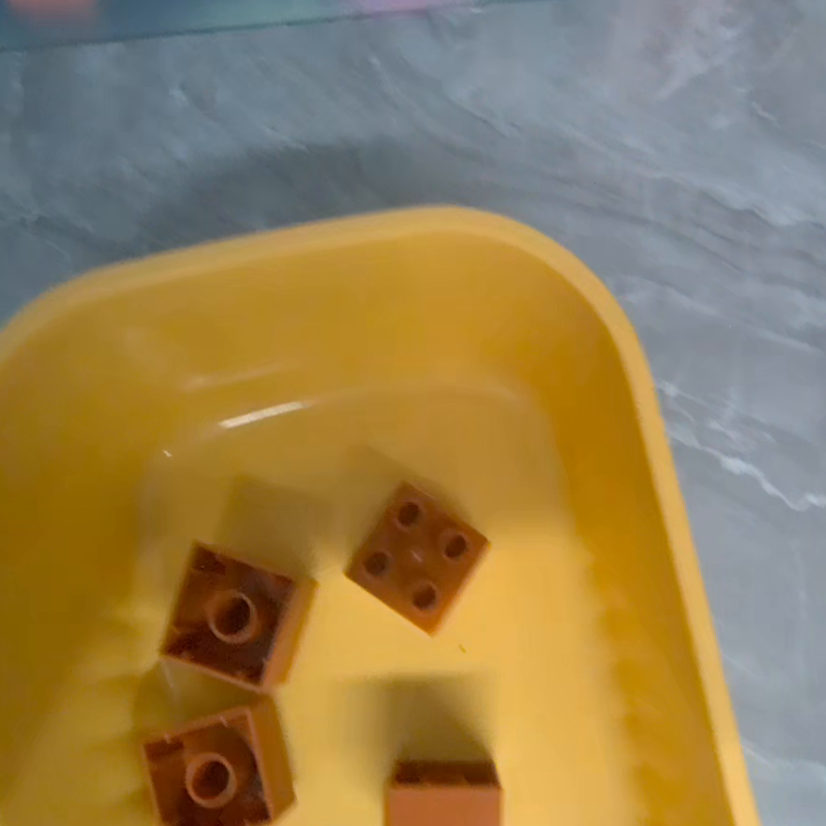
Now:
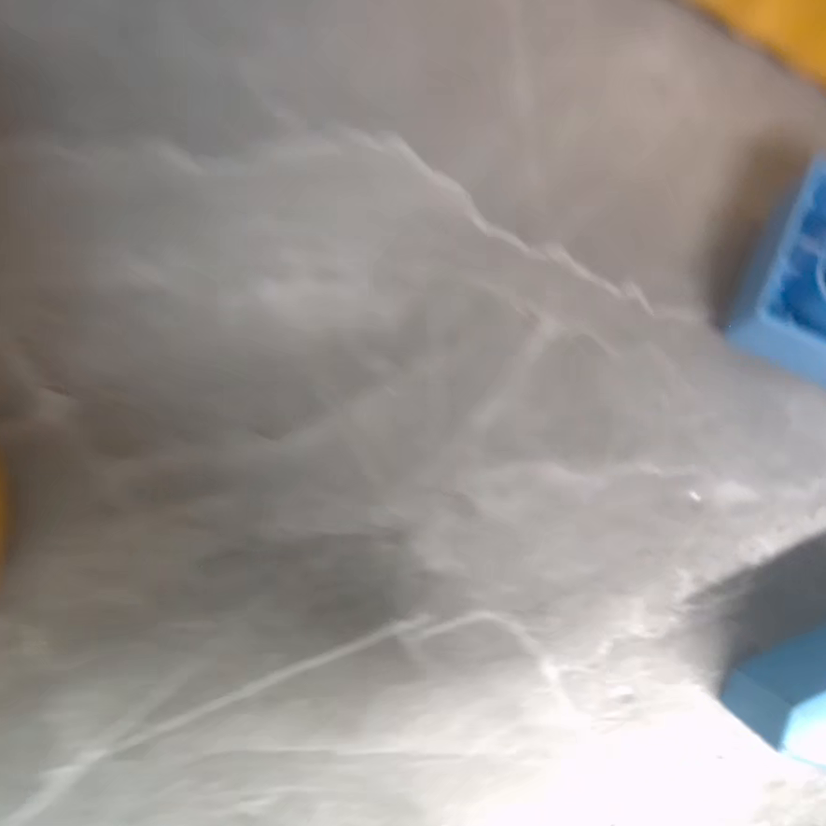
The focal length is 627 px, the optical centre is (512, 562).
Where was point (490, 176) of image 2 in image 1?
out of view
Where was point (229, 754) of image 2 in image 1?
out of view
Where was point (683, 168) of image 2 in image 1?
out of view
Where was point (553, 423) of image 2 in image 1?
out of view
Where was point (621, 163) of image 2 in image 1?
out of view
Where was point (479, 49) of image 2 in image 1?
out of view
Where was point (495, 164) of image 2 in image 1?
out of view
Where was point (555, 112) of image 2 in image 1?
out of view
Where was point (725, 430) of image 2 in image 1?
out of view
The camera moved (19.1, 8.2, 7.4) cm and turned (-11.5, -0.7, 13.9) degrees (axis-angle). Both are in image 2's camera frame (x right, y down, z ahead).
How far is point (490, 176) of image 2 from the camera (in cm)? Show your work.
In image 1: out of view, so can't triangulate
Depth by eye ≈ 14.5 cm
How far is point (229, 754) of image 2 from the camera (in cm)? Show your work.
In image 1: out of view, so can't triangulate
Depth by eye ≈ 15.5 cm
